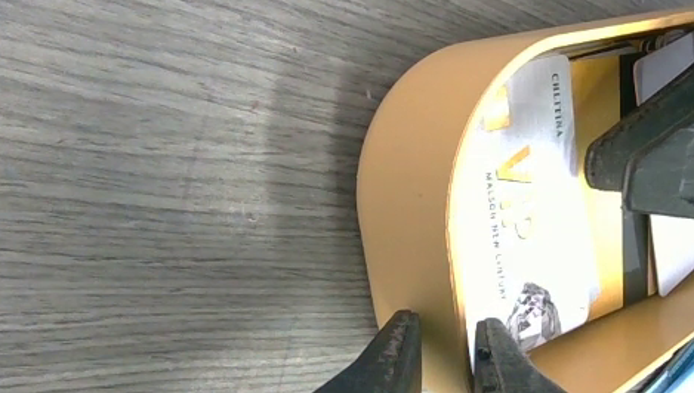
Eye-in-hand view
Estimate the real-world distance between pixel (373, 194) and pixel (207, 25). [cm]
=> 4.9 cm.
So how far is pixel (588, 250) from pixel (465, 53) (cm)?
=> 8.4 cm.
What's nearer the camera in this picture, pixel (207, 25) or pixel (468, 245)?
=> Pixel (207, 25).
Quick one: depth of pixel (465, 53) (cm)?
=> 14.6 cm.
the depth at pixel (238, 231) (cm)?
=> 15.0 cm.
